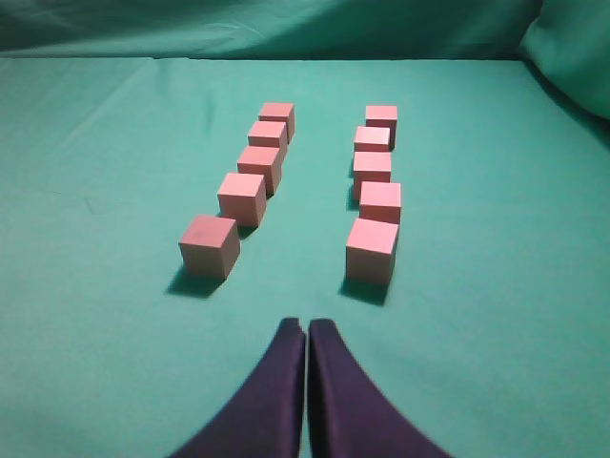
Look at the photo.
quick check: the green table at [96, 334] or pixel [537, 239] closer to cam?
the green table at [96, 334]

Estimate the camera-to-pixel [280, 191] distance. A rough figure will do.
~40 cm

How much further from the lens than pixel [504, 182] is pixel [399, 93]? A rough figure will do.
~16 cm

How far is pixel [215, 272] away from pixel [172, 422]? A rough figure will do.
~10 cm

